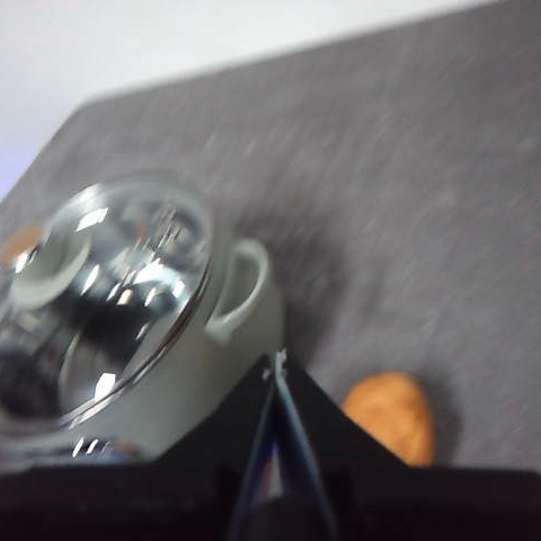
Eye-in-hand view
Does the potato appear to the right of the jaws?
Yes.

Which sideways direction should the gripper take to stay clear of the pot at (194, 361)?
Right.

Quick question: up or down in the image to get the gripper closer to the potato?
Down.

